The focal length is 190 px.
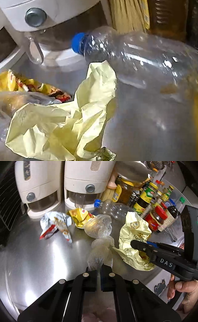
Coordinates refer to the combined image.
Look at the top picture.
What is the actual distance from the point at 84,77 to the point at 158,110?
10.9 cm

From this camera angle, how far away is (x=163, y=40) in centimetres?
17.7

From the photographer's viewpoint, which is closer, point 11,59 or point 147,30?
point 147,30

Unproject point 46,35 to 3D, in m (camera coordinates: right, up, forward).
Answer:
(-0.069, 0.064, 0.246)

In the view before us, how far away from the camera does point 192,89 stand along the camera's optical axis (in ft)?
0.584

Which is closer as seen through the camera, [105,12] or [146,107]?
[146,107]

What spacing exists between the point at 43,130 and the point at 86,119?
0.022 meters

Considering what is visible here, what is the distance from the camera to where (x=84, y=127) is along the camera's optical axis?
0.277ft

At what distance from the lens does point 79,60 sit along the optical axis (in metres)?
0.278

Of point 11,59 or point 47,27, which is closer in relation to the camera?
point 47,27

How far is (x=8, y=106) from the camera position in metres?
0.152

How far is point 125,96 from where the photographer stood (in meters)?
0.216

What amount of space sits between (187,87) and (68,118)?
5.23 inches

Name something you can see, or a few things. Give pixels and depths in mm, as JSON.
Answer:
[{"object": "yellow wrapper", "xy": [65, 124], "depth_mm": 87}, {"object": "bottle", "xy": [144, 60], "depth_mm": 178}]

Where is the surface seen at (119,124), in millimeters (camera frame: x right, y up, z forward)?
(22, -45, 193)

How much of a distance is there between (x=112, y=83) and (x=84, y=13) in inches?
6.48

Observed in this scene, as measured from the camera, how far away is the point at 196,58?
6.43 inches

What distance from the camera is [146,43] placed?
0.181 metres
